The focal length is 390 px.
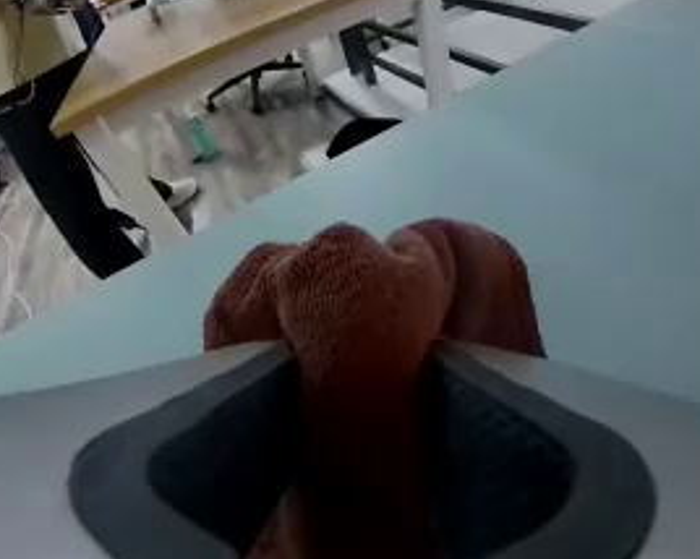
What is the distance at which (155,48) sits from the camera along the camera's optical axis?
638 millimetres

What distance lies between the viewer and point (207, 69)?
57.3cm

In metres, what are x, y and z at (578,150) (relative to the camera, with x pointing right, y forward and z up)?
(0.133, 0.197, 0.067)

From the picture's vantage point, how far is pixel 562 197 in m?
0.183

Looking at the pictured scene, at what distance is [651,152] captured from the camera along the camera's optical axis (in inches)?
7.08

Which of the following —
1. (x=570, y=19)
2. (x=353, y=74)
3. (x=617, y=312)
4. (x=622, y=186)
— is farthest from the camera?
(x=353, y=74)

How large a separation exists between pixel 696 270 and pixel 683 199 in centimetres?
4.4

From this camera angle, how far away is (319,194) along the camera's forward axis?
0.777ft

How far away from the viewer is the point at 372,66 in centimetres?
152.4

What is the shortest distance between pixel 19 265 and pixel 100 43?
138.8 cm

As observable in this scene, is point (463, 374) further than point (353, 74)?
No

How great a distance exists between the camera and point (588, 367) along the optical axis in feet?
0.451

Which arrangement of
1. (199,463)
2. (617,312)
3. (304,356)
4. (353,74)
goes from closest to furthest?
(199,463) → (304,356) → (617,312) → (353,74)

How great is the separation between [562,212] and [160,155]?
2158mm

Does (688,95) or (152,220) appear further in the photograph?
(152,220)

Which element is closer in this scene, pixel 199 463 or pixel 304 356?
pixel 199 463

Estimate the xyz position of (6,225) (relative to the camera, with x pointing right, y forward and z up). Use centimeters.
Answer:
(-206.3, 197.6, 16.7)

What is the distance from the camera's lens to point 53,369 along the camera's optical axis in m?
0.210

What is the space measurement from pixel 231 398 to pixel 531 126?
227 millimetres

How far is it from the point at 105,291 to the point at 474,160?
0.245 meters

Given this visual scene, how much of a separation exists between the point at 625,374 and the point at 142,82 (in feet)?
2.270

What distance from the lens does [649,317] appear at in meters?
0.138

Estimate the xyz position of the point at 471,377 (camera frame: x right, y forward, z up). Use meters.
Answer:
(0.026, 0.086, -0.022)
